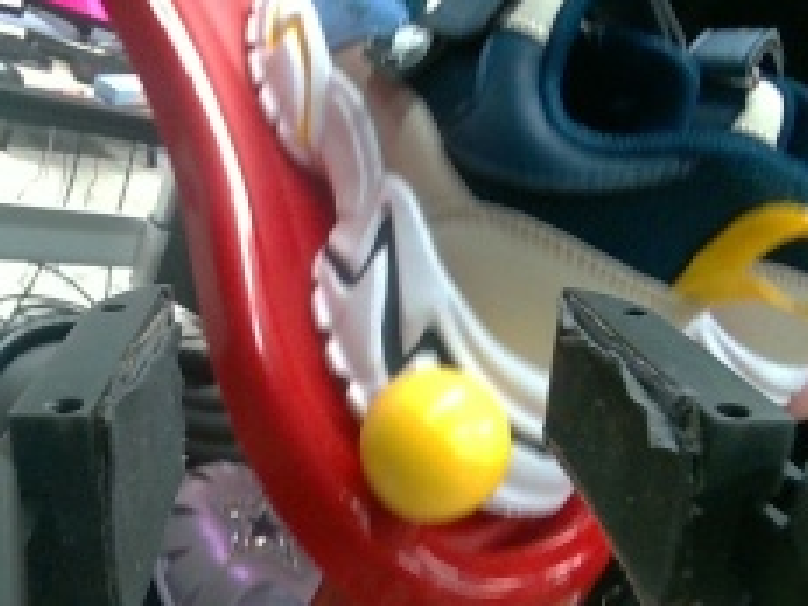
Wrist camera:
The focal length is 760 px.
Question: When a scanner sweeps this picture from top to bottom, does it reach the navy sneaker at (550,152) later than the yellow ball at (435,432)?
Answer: No.

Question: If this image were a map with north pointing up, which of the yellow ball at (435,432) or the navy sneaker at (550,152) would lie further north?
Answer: The navy sneaker.

